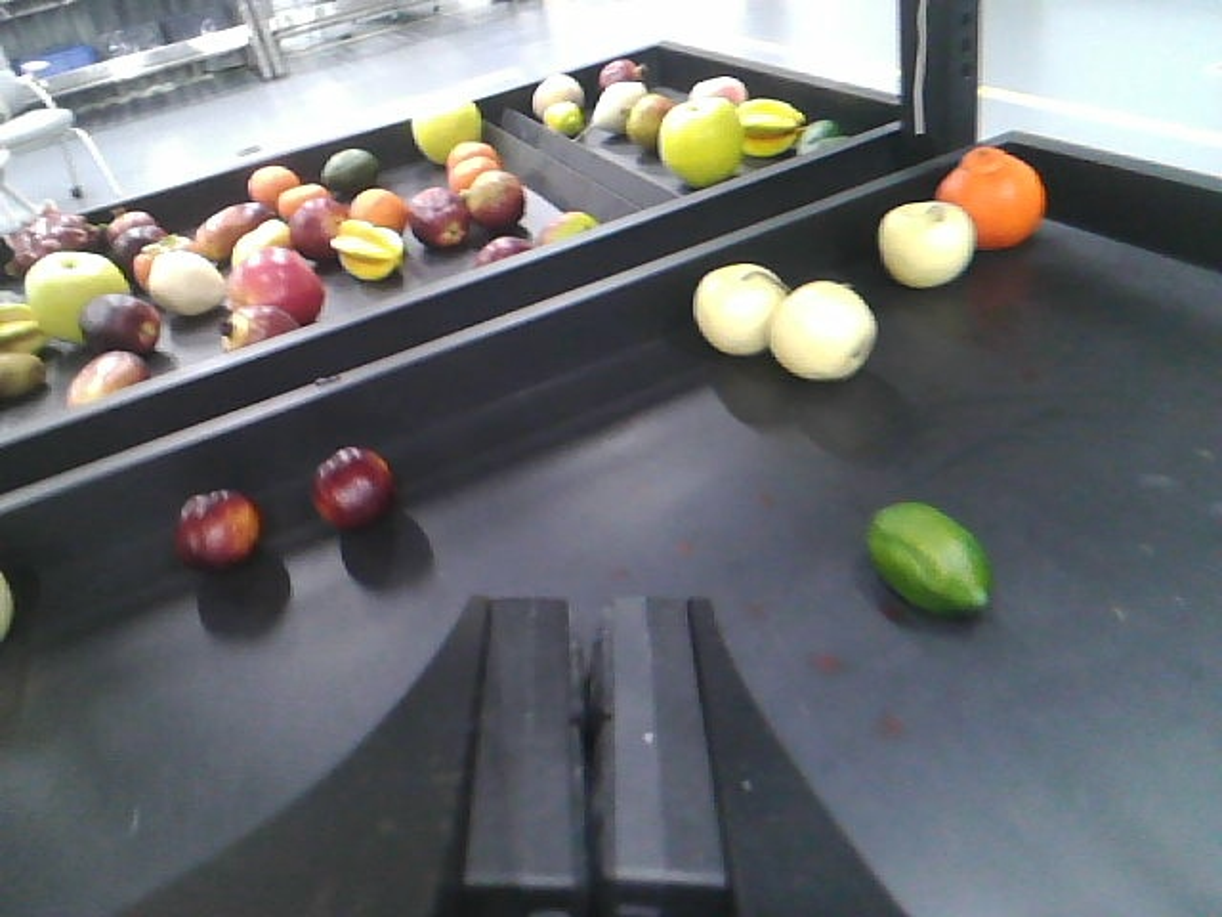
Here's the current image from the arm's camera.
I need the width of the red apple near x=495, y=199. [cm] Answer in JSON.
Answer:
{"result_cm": 7.7}
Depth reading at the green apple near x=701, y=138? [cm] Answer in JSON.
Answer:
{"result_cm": 117.8}
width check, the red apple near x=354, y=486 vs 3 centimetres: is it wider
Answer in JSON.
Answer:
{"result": true}
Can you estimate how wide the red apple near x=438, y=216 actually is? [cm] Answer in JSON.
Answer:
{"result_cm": 7.8}
